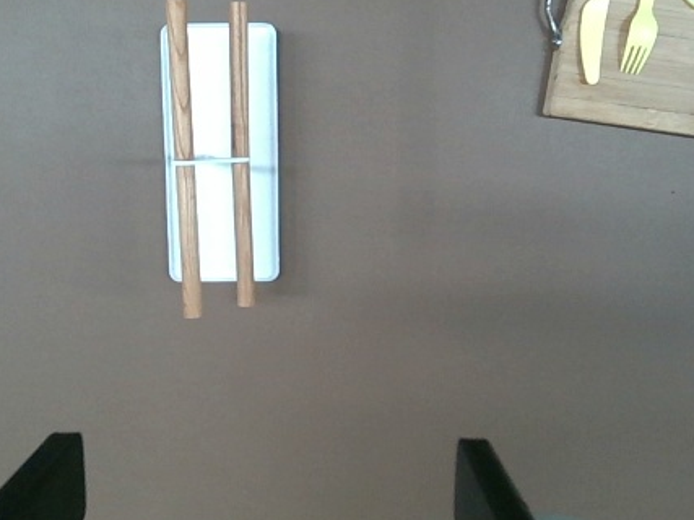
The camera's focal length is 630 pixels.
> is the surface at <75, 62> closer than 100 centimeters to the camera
yes
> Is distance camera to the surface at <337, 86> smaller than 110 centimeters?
yes
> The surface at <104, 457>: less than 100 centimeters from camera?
yes
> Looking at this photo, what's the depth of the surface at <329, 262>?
It's about 61.9 centimeters away.
